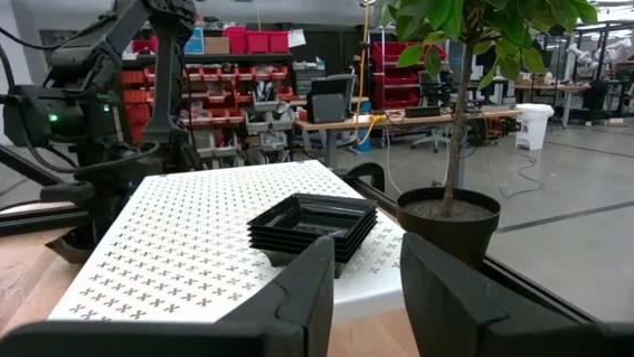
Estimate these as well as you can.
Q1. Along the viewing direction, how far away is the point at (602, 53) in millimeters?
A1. 4853 millimeters

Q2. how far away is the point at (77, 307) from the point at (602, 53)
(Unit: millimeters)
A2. 6426 millimeters

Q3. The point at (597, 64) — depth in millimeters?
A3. 4940 millimeters

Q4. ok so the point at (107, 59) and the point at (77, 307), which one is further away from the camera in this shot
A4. the point at (107, 59)

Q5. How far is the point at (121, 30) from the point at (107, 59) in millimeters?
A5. 66 millimeters

